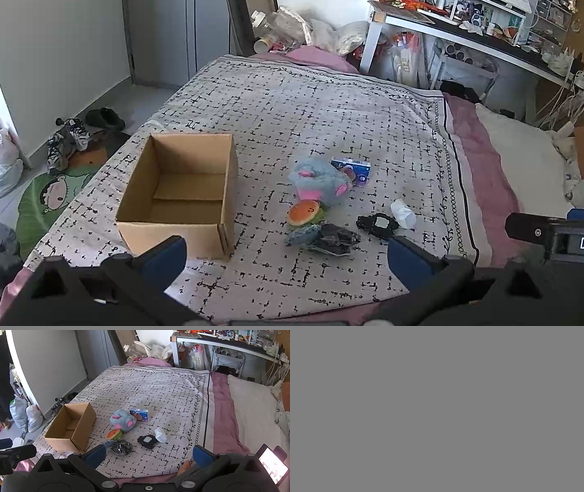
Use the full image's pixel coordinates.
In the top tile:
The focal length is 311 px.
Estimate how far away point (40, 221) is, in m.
0.924
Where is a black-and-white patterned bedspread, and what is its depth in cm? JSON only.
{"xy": [312, 104], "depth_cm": 79.6}
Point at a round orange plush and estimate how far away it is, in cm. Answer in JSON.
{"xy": [304, 212], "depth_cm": 47.2}
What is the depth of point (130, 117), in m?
1.525
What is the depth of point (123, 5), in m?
1.473
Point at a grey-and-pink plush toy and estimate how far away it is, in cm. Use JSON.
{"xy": [319, 181], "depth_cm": 48.4}
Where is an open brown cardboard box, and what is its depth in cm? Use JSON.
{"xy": [179, 195], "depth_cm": 51.9}
